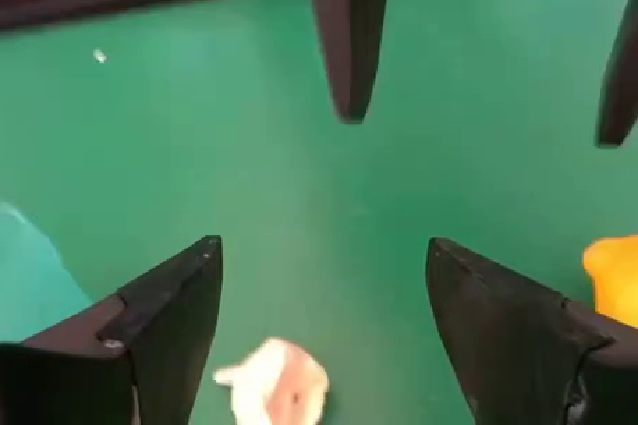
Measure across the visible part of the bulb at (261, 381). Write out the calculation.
Physical size ≈ 4.3 cm
Edges: (213, 381), (329, 381)
Size in pixels = 329 − 213 = 116 px
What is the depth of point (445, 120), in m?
0.217
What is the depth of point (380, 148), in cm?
21.6
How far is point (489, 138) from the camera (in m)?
0.205
